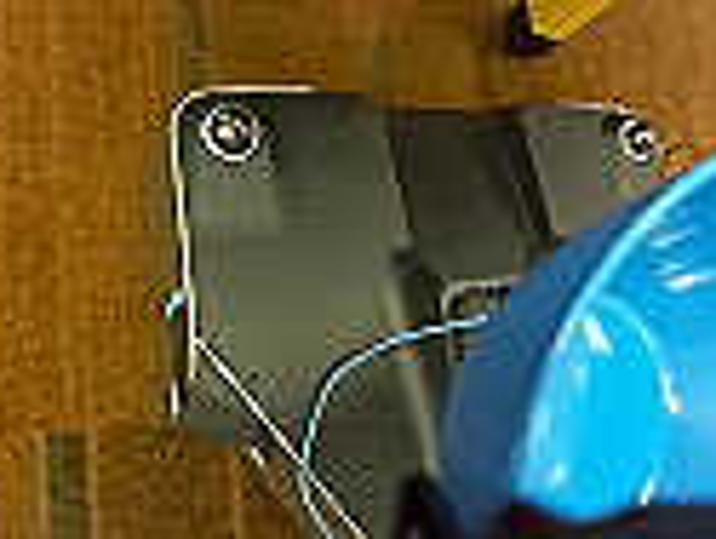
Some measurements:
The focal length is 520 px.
Range to the point at 203,226?
47.6 cm.
Estimate depth: the point at 621,157.
70.2 cm.
Which is farther away in this picture, the point at 518,484 or the point at 163,358?
The point at 163,358.
